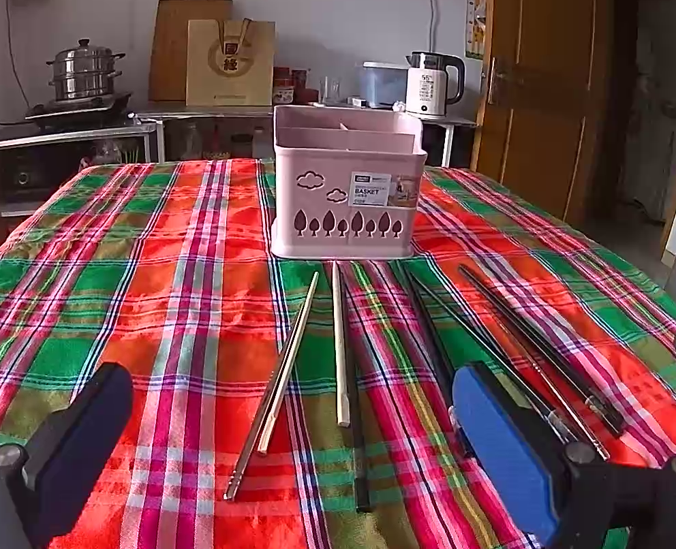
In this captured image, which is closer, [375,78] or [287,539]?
[287,539]

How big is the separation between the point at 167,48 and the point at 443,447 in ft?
5.614

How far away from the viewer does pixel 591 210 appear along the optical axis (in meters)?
2.804

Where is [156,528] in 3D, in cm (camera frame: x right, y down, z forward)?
(-8.0, 12.0, 15.5)

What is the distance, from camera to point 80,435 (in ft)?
0.242

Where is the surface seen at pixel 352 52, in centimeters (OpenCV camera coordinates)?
(8.1, -95.3, 162.6)

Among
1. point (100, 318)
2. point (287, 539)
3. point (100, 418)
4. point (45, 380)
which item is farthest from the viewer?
point (100, 318)

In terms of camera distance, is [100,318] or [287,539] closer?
[287,539]

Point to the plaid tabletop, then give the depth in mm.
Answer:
(137, 304), 316 mm

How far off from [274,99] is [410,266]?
129.2cm

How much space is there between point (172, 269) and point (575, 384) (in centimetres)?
35.5

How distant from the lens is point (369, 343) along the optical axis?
0.999 feet

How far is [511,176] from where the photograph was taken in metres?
1.608

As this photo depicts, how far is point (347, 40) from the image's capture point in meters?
1.598

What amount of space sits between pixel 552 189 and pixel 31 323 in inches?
77.53

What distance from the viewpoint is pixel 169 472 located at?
187 mm

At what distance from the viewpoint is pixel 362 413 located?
0.804 ft

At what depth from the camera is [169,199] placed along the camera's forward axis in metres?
0.533

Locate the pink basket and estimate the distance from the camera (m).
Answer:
[345,186], 0.392 m
